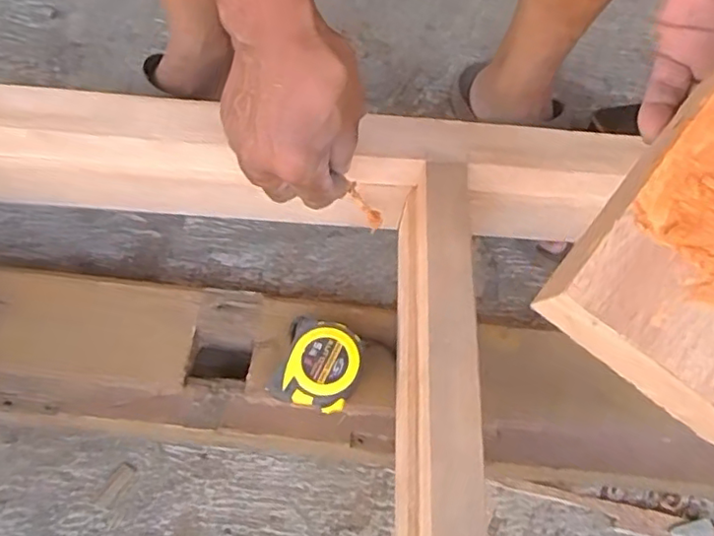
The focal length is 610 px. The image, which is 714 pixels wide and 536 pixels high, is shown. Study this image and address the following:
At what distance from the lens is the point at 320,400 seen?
47.2cm

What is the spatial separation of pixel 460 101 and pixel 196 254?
14.56 inches

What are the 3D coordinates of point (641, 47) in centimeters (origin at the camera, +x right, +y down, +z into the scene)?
(38.2, -29.6, 82.1)

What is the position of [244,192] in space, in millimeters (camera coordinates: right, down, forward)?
(-96, -64, 525)

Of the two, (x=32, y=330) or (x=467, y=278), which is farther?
(x=32, y=330)

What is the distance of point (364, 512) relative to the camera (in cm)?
52.2

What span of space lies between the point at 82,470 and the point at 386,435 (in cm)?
25.9

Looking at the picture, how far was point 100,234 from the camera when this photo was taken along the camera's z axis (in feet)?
2.059

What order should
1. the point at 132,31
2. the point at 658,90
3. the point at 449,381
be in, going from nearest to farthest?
1. the point at 658,90
2. the point at 449,381
3. the point at 132,31

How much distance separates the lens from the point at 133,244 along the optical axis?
24.64 inches

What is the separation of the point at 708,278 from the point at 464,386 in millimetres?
194

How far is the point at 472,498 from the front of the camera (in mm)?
378

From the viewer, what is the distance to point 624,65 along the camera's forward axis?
80.0cm

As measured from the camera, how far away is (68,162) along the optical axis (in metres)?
0.489

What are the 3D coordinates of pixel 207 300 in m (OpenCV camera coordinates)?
(-0.130, 0.028, 0.531)

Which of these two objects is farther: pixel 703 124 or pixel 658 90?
pixel 658 90

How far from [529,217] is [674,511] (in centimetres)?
28.7

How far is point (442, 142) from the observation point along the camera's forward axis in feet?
1.637

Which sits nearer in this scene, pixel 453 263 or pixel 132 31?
pixel 453 263

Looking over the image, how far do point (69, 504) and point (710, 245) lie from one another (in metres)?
0.505

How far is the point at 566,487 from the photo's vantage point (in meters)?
0.541

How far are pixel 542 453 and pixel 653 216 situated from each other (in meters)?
0.319

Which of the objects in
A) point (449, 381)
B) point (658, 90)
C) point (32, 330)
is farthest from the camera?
point (32, 330)
